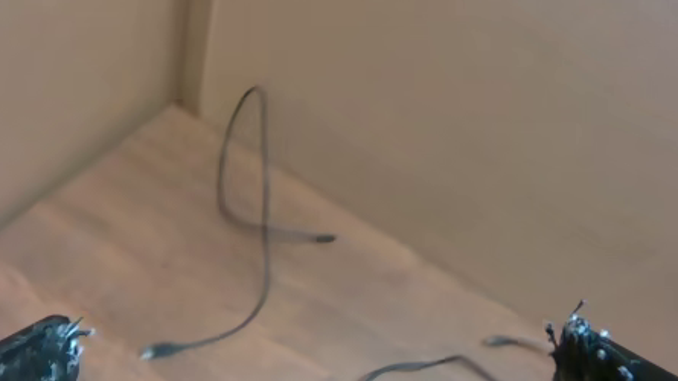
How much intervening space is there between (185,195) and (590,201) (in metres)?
0.564

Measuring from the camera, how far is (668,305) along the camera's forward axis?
66.4 cm

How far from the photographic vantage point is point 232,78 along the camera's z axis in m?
0.773

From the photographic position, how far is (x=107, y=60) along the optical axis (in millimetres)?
672

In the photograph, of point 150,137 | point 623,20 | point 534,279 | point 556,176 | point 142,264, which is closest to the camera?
point 623,20

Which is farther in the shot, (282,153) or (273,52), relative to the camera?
(282,153)

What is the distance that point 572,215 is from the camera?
64.7 cm

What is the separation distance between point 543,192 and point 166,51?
60.5cm

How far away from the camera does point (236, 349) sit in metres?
0.636

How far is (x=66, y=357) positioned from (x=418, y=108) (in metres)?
0.601

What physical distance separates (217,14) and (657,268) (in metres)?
0.685

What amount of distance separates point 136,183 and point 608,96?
0.640 m

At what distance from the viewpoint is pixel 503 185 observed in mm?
665

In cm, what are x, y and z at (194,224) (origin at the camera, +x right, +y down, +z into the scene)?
(-21.4, 5.0, 72.8)

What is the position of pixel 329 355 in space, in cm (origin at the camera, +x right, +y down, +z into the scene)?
(-1.3, 21.9, 66.5)

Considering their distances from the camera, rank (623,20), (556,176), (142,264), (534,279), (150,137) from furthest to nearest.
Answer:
(150,137) → (534,279) → (142,264) → (556,176) → (623,20)

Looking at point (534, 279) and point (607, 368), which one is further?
point (534, 279)

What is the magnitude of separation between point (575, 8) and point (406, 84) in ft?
0.697

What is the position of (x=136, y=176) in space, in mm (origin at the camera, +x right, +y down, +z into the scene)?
(-312, -22, 750)

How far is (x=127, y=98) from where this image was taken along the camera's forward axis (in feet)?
2.508

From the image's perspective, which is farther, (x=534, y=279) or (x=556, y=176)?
(x=534, y=279)

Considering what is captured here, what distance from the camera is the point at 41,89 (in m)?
0.595

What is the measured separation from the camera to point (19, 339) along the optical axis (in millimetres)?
79
